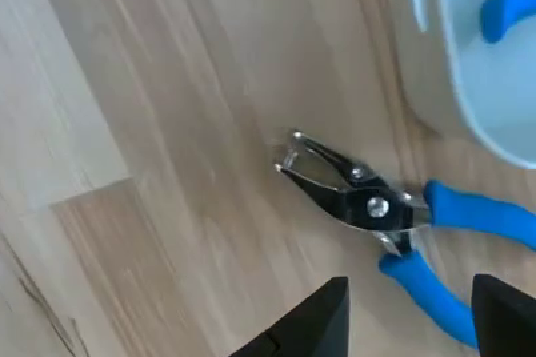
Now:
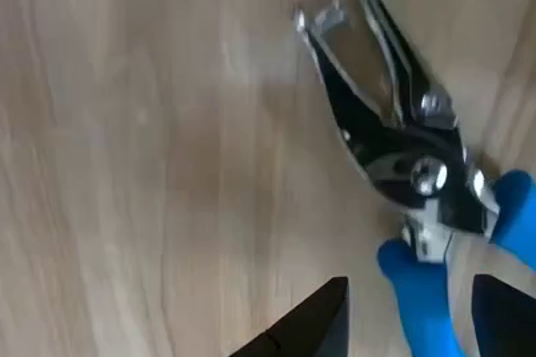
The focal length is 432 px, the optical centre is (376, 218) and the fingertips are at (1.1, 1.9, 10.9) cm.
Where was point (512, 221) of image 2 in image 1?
[437, 206]
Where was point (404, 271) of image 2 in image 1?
[397, 266]
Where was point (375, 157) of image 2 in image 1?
[345, 210]
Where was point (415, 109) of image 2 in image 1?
[353, 178]
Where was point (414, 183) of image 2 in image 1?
[372, 211]
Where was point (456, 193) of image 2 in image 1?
[397, 206]
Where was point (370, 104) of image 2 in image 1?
[329, 187]
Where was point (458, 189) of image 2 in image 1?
[397, 207]
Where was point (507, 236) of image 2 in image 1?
[439, 214]
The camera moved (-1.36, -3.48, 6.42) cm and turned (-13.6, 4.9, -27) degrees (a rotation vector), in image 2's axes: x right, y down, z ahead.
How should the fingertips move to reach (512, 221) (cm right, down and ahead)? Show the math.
In image 1: (437, 206)
Lens distortion: small
With the camera's turn undone = (437, 206) rotated by (13.6, -4.9, 27) degrees = (425, 127)
Shift in y = 127 − 221 = -94 px
Pixels from centre = 127 − 218 = -91 px
Depth = (focal length × move down − pixels from centre × move ahead) ÷ shift = (432 × (-3.48) − (-91) × 6.42) ÷ (-94) = (-1503.36 − (-584.22)) ÷ (-94) = -919.14 ÷ (-94) = 9.8 cm
Right of the camera = (x − centre x) × depth ÷ focal length = (512 − 376) × 9.8 ÷ 432 = 3.1 cm
Down from the camera = (y − centre y) × depth ÷ focal length = (221 − 218) × 9.8 ÷ 432 = 0.1 cm
Offset = (right, down, depth) − fingertips = (3.1, 0.1, 9.8) − (1.1, 1.9, 10.9) = (2.0, -1.8, -1.1) cm
If I closed now, would that point be between the fingertips? no
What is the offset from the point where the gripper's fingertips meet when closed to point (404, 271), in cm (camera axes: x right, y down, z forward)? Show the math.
In image 1: (397, 266)
Lens distortion: small
With the camera's turn undone = (397, 266) rotated by (13.6, -4.9, 27) degrees = (361, 162)
Shift in y = 162 − 271 = -109 px
Pixels from centre = 162 − 218 = -56 px
Depth = (focal length × move down − pixels from centre × move ahead) ÷ shift = (432 × (-3.48) − (-56) × 6.42) ÷ (-109) = (-1503.36 − (-359.52)) ÷ (-109) = -1143.84 ÷ (-109) = 10.5 cm
Right of the camera = (x − centre x) × depth ÷ focal length = (404 − 376) × 10.5 ÷ 432 = 0.7 cm
Down from the camera = (y − centre y) × depth ÷ focal length = (271 − 218) × 10.5 ÷ 432 = 1.3 cm
Offset = (right, down, depth) − fingertips = (0.7, 1.3, 10.5) − (1.1, 1.9, 10.9) = (-0.4, -0.6, -0.4) cm
If I closed now, would that point be between the fingertips? yes
